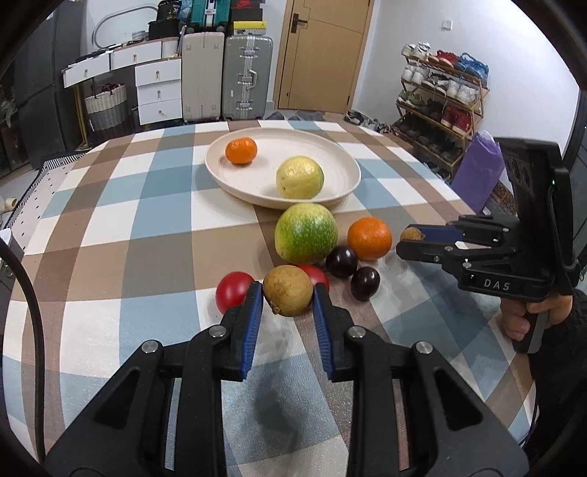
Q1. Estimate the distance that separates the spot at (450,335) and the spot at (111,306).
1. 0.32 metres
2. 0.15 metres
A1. 1. 0.32 metres

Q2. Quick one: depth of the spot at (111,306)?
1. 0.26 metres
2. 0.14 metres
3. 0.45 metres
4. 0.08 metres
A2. 2. 0.14 metres

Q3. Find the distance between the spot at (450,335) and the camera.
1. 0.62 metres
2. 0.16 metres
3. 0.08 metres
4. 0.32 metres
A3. 2. 0.16 metres

